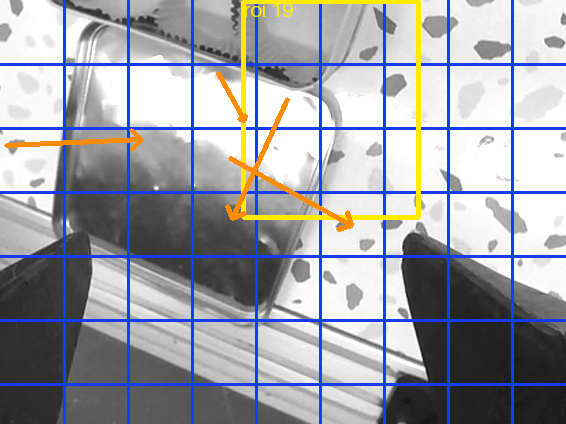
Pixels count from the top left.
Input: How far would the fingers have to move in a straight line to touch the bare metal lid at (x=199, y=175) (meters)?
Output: 0.240
